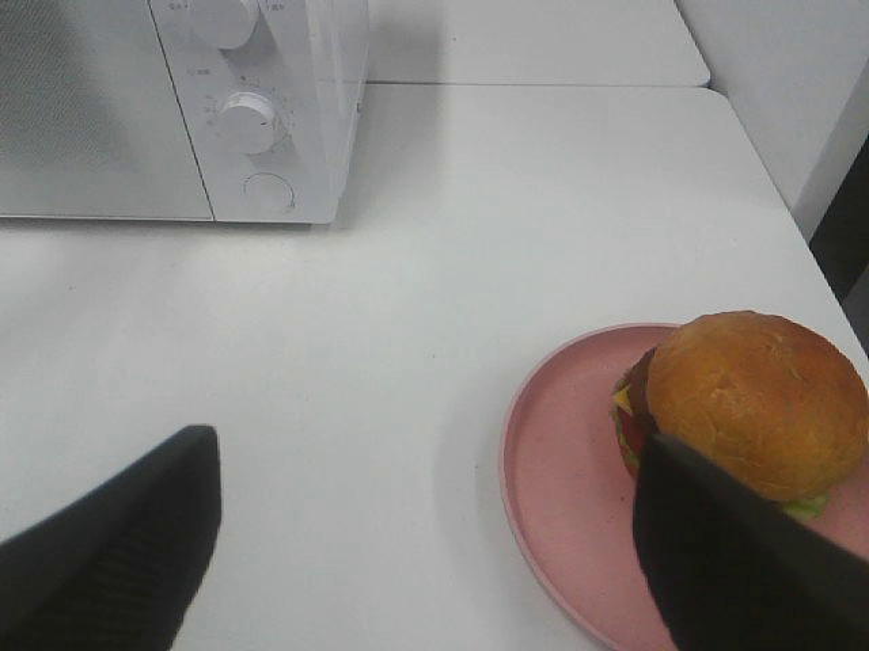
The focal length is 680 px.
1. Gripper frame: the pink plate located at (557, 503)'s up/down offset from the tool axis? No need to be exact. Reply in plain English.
Moving 0.15 m down aligns it.
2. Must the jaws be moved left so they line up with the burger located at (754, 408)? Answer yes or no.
no
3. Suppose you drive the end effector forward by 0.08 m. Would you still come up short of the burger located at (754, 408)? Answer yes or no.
yes
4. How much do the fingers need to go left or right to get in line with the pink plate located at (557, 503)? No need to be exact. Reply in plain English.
Close to 0.07 m right.
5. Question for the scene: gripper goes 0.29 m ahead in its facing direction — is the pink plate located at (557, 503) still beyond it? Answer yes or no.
no
